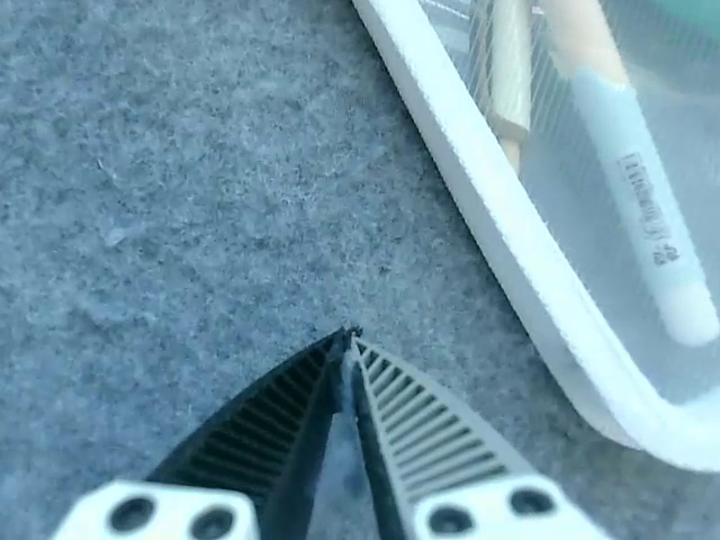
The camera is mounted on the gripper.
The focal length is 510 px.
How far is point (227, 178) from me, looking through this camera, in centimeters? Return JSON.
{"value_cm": 14.6}

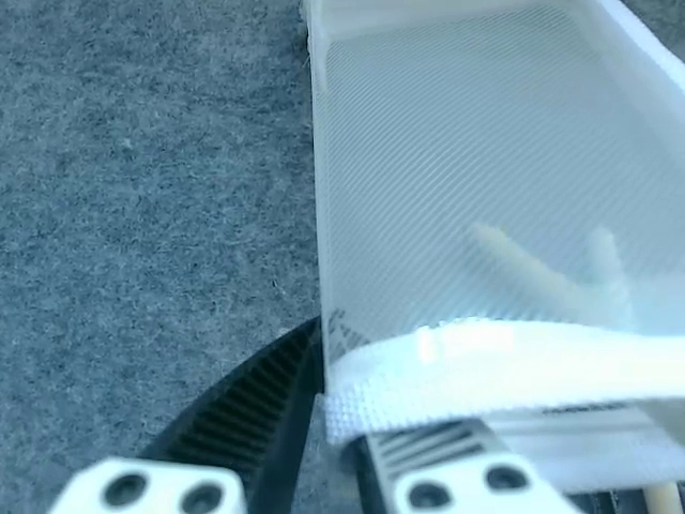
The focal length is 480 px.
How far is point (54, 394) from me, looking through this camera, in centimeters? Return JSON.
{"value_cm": 22.6}

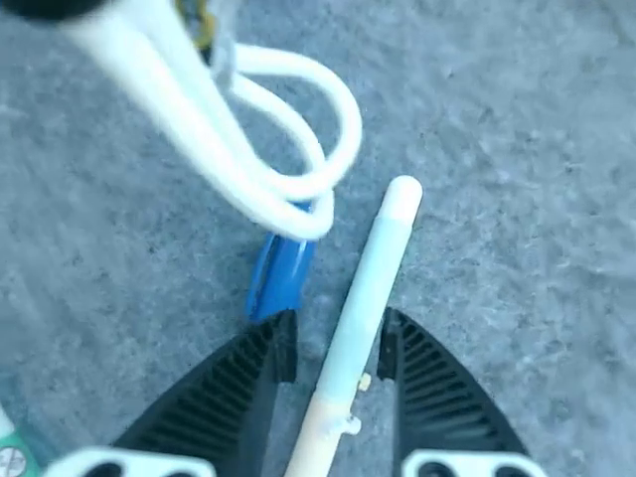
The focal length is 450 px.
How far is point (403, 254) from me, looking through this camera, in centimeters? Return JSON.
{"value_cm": 14.6}

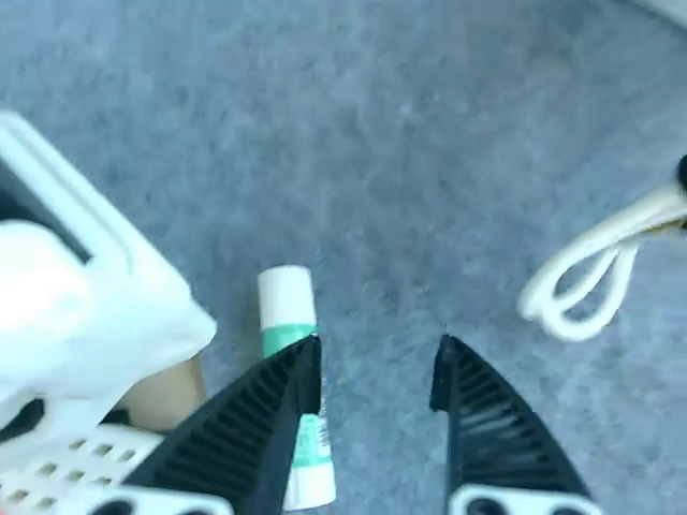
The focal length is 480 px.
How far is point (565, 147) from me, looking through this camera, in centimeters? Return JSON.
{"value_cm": 21.8}

